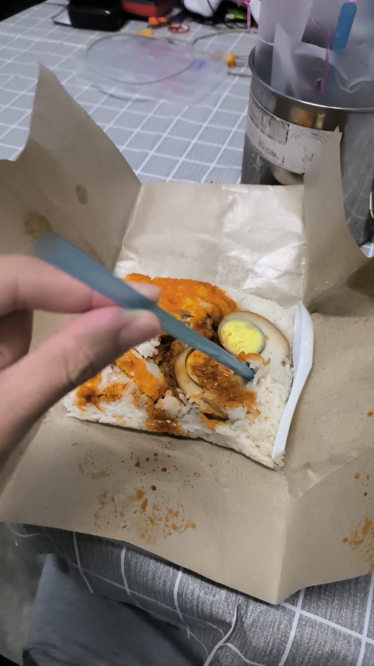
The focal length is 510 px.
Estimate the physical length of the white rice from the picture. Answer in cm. about 16.5cm
